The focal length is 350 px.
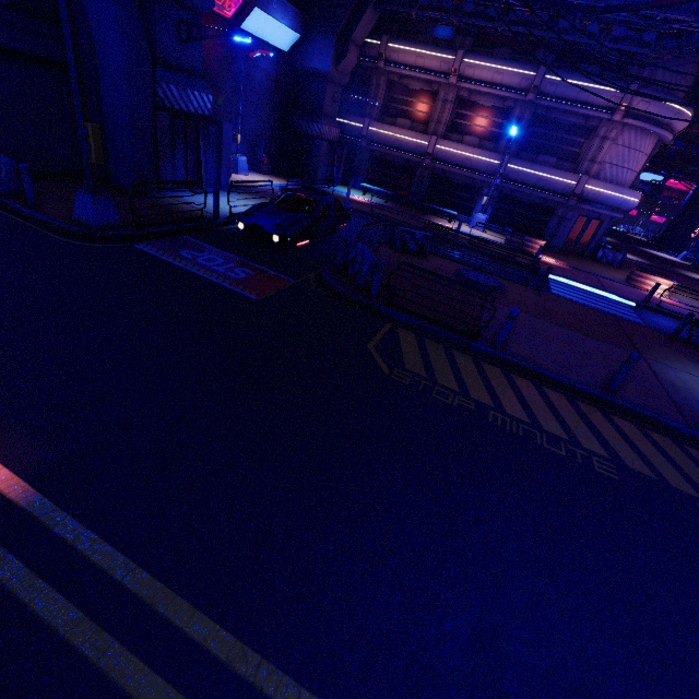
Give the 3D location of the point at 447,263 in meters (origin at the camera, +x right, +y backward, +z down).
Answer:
(4.17, -14.91, -3.66)

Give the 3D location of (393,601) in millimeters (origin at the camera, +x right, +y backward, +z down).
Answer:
(462, -3650, 2629)

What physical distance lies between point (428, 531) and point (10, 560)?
430 centimetres

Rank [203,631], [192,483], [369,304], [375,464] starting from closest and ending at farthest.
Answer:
[203,631] < [192,483] < [375,464] < [369,304]

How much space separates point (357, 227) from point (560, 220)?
15.3 metres

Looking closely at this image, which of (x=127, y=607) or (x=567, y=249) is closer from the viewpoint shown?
(x=127, y=607)

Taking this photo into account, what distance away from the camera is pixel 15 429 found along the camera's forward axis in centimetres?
428

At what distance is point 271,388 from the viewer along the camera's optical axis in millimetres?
5992

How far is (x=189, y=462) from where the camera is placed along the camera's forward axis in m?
4.45

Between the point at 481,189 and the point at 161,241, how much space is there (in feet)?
73.6

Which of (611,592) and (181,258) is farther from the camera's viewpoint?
(181,258)

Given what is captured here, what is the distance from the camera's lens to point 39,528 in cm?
347

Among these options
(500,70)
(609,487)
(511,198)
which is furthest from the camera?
(511,198)

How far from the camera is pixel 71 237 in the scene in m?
9.12

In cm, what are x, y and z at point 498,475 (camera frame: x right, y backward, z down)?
(235, -550, 199)

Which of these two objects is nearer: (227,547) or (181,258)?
(227,547)

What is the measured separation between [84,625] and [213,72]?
2315cm

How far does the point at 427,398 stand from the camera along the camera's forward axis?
679 cm

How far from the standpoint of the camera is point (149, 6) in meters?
12.0

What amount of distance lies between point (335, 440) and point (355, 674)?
2.70 metres

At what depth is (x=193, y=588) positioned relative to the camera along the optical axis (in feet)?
11.0

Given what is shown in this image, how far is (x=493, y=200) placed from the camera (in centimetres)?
2458

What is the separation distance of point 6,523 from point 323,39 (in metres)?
27.1
